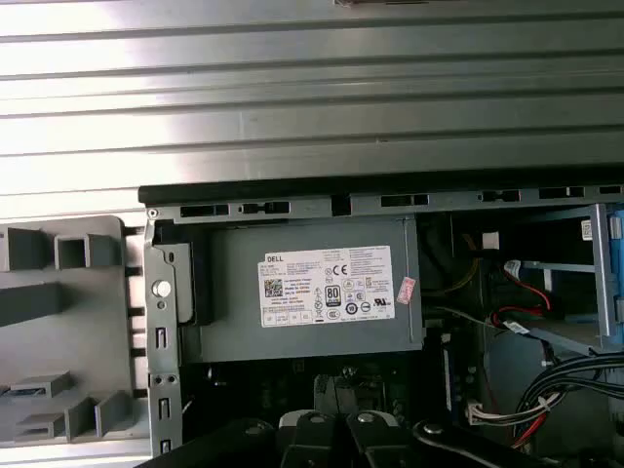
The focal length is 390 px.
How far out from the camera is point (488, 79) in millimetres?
386

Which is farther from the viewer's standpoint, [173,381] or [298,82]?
[298,82]

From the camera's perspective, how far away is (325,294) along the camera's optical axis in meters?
0.23

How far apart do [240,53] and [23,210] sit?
0.868 ft

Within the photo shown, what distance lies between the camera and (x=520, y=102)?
0.39 m

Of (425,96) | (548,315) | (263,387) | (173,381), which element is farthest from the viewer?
(425,96)

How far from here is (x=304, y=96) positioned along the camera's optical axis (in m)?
0.38

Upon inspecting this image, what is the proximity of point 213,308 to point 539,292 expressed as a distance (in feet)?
0.81

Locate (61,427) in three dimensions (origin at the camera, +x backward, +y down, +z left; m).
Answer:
(-0.351, 0.173, 0.229)

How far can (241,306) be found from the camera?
22.3 cm

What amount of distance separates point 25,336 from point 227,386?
0.658 feet

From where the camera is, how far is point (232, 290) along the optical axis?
223mm

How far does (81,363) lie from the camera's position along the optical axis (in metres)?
0.37

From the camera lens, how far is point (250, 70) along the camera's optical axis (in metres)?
0.38

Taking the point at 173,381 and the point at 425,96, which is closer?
the point at 173,381

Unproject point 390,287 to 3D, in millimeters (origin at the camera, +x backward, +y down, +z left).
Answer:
(-226, 28, -47)

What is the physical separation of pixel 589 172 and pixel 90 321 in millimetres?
418

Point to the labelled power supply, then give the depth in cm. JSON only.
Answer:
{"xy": [312, 287], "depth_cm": 22.5}
